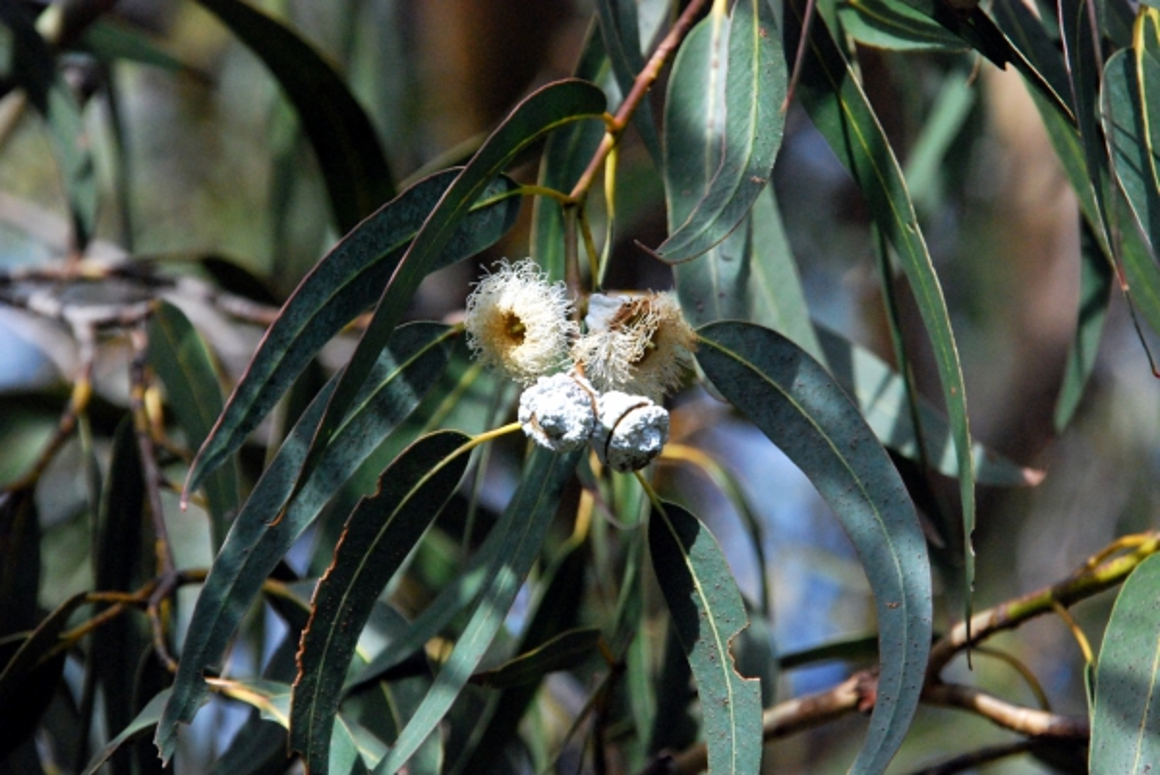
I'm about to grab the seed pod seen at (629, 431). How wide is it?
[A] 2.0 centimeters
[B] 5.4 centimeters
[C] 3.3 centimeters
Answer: [A] 2.0 centimeters
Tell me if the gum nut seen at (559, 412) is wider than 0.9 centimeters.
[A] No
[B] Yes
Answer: [B] Yes
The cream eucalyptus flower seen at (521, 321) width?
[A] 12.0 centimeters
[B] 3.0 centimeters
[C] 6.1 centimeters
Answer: [B] 3.0 centimeters
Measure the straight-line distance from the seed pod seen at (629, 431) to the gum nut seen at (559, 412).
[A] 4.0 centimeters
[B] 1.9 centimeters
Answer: [B] 1.9 centimeters
